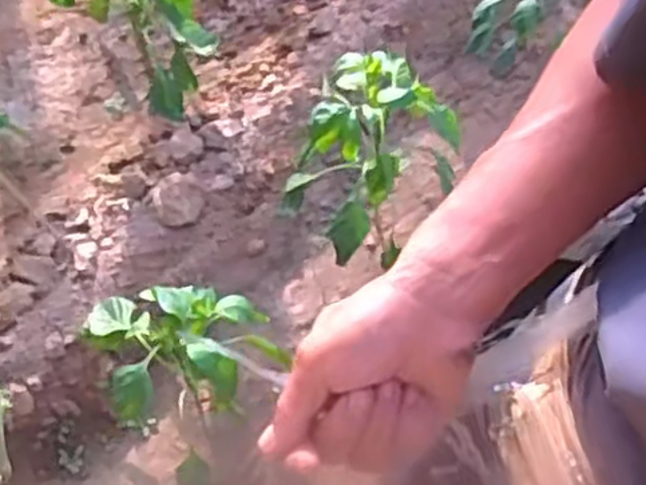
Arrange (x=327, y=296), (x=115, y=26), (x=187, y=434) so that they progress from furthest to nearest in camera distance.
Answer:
1. (x=115, y=26)
2. (x=327, y=296)
3. (x=187, y=434)

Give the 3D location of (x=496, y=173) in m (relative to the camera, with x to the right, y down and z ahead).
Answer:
(0.096, -0.038, 0.499)

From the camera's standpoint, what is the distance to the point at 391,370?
49.6cm

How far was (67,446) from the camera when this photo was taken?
1555 millimetres

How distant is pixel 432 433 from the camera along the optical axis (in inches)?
20.59

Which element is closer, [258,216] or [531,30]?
[258,216]

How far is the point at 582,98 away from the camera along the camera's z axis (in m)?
0.49

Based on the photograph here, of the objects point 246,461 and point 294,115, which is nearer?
point 246,461

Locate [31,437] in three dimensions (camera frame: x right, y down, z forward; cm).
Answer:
(-49.9, 33.3, 153.7)

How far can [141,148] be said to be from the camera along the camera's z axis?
1786mm

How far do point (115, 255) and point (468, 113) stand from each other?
779 millimetres

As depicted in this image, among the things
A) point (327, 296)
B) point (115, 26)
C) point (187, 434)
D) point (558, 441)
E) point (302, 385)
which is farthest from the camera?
point (115, 26)

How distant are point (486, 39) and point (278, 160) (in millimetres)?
474

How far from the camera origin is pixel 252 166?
5.497 ft

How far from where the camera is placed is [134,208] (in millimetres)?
1633

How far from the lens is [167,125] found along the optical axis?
1.80m

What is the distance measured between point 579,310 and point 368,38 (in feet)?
4.45

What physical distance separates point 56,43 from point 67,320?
71.1 centimetres

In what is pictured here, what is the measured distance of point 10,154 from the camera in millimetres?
1833

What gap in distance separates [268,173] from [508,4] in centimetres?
55.3

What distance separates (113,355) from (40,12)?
0.88 m

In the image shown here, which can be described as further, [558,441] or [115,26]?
[115,26]

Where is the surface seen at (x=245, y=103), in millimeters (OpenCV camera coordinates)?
(-153, -272, 1770)
